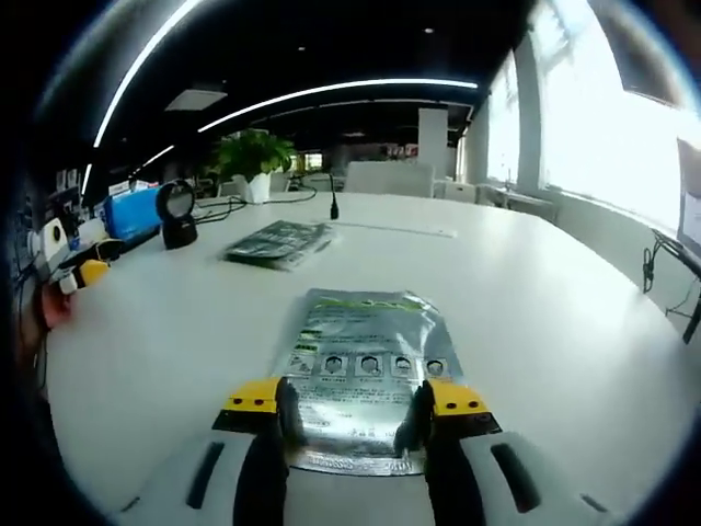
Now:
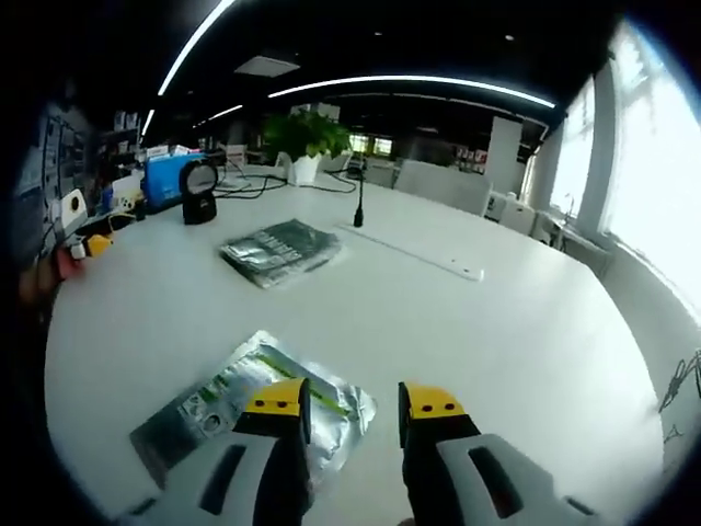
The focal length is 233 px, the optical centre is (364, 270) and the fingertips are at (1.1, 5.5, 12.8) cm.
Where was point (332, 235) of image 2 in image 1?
[323, 224]
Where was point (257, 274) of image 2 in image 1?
[277, 260]
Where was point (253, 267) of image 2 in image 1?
[269, 256]
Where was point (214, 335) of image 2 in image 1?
[260, 319]
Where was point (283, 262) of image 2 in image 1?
[292, 248]
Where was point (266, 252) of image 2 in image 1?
[273, 244]
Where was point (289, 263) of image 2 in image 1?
[299, 248]
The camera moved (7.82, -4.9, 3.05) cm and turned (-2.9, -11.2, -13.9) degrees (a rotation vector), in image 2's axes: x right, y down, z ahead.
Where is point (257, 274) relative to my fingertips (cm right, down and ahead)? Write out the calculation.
In image 1: (277, 260)
Lens distortion: small
Without the rotation = (277, 260) rotated by (2.9, 11.2, 13.9) degrees = (331, 235)
Disparity in x = 331 − 257 = 74 px
Pixels from centre = 331 − 364 = -33 px
Depth = (focal length × move right − pixels from centre × move ahead) / disparity = (233 × 7.82 − (-33) × 3.05) / 74 = (1822.06 − (-100.65)) / 74 = 1922.71 / 74 = 26.0 cm
Right of the camera ≈ -12.9 cm
Down from the camera ≈ 0.5 cm
Offset = (right, down, depth) − fingertips = (-12.9, 0.5, 26.0) − (1.1, 5.5, 12.8) = (-14.0, -5.0, 13.2) cm
Is that point where the fingertips would close? no
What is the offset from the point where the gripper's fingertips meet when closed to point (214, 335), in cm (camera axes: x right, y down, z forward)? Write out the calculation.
In image 1: (260, 319)
Lens distortion: too large to triangulate
Depth ≈ 16.8 cm
Right of the camera ≈ -13.3 cm
Down from the camera ≈ 5.8 cm
Offset = (right, down, depth) − fingertips = (-13.3, 5.8, 16.8) − (1.1, 5.5, 12.8) = (-14.4, 0.3, 4.0) cm
Is that point where the fingertips would close? no
